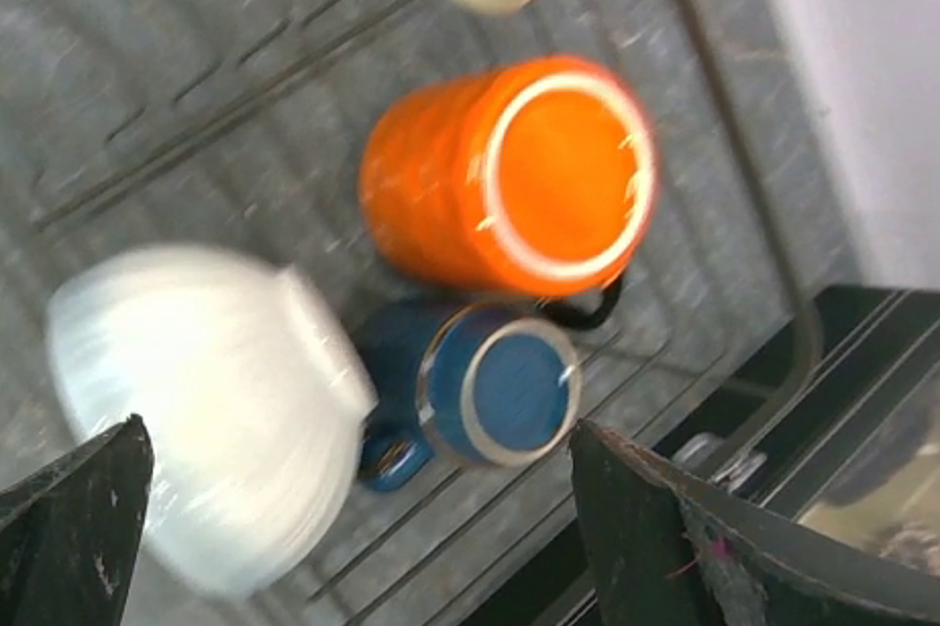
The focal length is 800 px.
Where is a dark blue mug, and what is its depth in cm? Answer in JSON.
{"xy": [480, 380], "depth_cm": 27.6}
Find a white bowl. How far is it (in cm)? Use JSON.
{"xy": [202, 339], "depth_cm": 21.8}
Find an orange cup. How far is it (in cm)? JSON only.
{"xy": [506, 180], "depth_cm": 26.6}
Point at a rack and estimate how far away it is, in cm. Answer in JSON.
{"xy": [143, 41], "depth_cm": 31.4}
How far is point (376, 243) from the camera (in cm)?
36.4
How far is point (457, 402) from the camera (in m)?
0.276
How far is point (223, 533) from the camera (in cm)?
22.0
